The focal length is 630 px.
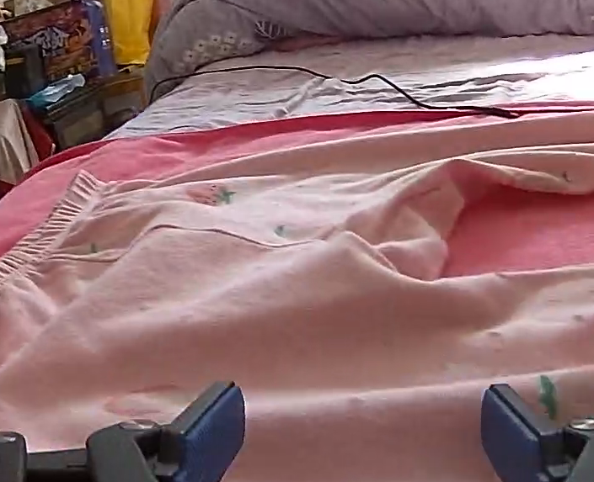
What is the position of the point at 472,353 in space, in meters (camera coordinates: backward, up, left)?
(-0.198, -0.037, -0.057)

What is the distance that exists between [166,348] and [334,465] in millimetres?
80

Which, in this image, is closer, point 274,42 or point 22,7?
point 274,42

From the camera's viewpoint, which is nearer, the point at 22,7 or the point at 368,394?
the point at 368,394

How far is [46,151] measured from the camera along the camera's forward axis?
175.5cm

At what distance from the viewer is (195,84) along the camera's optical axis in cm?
91.3

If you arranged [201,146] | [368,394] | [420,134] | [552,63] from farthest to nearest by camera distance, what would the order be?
[552,63] > [201,146] > [420,134] > [368,394]

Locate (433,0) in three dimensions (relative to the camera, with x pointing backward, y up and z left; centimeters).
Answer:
(-99.3, 40.9, -22.4)

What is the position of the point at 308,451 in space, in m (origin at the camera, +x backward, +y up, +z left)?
(-0.168, -0.058, -0.003)

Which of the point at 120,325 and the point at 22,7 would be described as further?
the point at 22,7

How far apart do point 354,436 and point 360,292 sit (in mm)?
67

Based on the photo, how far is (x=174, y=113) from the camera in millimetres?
764

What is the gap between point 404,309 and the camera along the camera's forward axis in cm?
22.0

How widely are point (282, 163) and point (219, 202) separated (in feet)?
0.213

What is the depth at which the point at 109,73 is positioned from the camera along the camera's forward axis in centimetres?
206.8

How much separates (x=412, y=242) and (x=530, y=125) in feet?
0.624

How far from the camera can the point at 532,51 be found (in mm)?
843

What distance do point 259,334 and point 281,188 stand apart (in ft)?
0.629

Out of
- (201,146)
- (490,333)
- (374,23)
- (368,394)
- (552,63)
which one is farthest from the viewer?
(374,23)

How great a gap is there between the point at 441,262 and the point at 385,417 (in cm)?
11.1

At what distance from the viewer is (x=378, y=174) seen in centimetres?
39.7

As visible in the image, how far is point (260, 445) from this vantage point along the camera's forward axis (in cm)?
17.1

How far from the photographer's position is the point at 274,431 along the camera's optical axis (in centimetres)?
17.4
